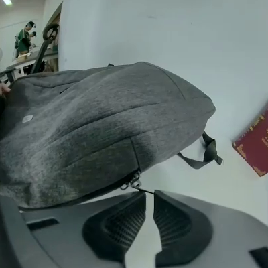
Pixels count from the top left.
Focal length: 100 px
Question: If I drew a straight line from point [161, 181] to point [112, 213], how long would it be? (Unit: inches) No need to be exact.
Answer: I get 4 in.

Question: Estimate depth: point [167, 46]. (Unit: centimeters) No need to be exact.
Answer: It's roughly 32 cm from the lens.

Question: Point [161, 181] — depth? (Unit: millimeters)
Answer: The camera is 147 mm from point [161, 181].

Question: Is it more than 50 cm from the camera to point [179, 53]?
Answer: No.

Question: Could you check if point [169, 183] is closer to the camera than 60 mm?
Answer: No.

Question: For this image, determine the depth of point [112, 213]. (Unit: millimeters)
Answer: The camera is 54 mm from point [112, 213].

